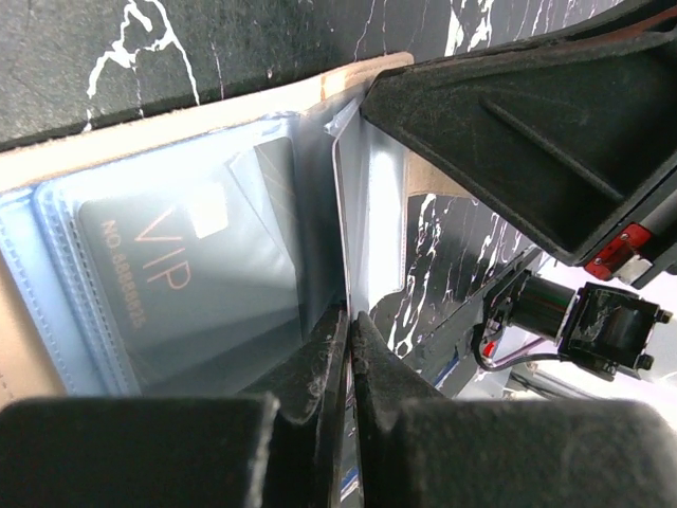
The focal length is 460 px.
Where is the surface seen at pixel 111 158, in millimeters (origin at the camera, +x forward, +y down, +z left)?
(94, -19, 46)

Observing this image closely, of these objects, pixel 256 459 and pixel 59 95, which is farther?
pixel 59 95

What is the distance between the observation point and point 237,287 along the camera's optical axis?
129mm

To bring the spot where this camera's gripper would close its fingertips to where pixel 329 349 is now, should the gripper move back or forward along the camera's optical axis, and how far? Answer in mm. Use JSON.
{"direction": "back", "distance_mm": 47}

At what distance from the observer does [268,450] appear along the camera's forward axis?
3.5 cm

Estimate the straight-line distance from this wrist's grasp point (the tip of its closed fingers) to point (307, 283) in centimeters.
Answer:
1.6

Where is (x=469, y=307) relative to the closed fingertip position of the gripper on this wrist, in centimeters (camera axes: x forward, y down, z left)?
(24.6, 2.8, -11.1)

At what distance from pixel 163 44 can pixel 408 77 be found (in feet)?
0.227

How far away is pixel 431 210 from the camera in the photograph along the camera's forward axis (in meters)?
0.247

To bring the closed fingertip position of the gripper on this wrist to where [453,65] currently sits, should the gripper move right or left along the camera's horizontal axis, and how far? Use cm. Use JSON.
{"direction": "right", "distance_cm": 3.0}

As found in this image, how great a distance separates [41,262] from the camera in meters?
0.089

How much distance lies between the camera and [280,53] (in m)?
0.124

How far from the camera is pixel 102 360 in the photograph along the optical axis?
0.106 meters

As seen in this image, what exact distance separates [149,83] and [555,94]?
4.17 inches

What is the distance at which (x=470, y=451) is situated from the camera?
0.030 meters

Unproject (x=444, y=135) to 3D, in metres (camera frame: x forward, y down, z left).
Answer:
(0.140, -0.036, -0.033)

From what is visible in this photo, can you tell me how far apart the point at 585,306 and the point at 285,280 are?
0.412 m

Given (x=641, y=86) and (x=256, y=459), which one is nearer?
(x=256, y=459)

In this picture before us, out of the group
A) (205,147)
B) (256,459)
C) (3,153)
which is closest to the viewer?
(256,459)

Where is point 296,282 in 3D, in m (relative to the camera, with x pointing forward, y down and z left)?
(0.148, 0.009, 0.013)

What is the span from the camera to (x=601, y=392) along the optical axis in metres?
0.714

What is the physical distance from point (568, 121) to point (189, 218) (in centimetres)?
10.8

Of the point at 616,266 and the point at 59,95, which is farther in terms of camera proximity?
the point at 616,266

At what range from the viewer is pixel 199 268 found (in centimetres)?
11.7

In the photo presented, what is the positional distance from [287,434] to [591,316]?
0.483 m

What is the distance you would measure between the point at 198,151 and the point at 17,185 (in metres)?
0.037

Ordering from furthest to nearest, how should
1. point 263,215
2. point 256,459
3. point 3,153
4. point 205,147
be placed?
point 263,215 → point 205,147 → point 3,153 → point 256,459
